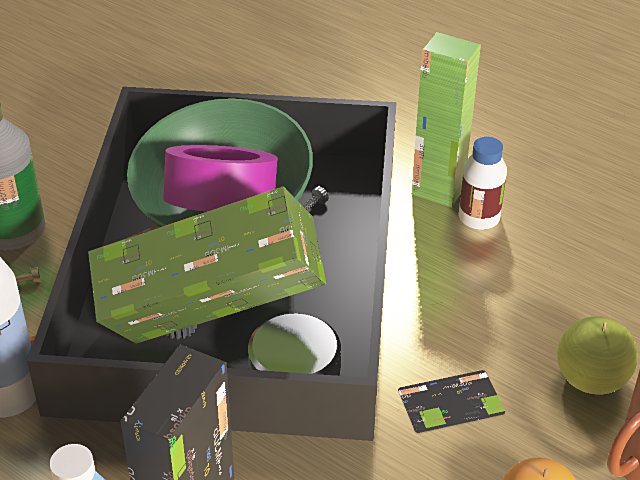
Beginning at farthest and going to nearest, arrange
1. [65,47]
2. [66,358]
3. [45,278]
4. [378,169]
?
1. [65,47]
2. [378,169]
3. [45,278]
4. [66,358]

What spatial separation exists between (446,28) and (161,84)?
37.3 cm

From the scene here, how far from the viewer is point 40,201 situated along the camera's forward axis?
1.26 meters

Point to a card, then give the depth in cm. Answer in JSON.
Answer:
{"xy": [451, 401], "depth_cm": 111.2}

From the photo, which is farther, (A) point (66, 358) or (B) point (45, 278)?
(B) point (45, 278)

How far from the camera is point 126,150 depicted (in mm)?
1340

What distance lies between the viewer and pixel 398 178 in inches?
52.87

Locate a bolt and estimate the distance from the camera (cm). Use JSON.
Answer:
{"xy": [317, 198], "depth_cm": 129.5}

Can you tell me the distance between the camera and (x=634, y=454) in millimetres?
1027

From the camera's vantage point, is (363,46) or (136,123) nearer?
(136,123)

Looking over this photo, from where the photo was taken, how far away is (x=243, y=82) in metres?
1.47

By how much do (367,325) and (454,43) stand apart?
0.29 metres

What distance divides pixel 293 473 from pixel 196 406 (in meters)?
0.18

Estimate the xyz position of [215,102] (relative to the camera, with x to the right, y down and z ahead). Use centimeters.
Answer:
(-10.9, -14.3, 127.1)

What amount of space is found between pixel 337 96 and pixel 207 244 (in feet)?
1.41

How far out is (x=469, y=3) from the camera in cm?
160.4

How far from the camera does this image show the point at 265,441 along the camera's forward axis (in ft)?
3.54

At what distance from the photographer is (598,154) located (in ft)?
4.51

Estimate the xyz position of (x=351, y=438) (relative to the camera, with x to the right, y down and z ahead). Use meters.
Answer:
(0.028, 0.175, 1.080)
